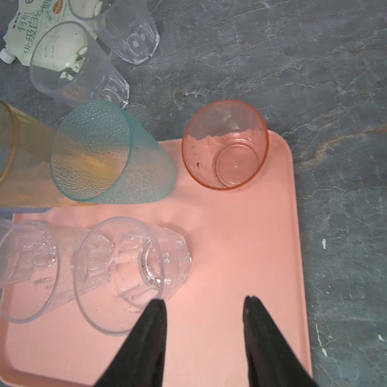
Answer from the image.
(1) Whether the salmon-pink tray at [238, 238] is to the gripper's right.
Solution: yes
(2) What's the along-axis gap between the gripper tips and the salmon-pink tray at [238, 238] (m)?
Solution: about 0.13 metres
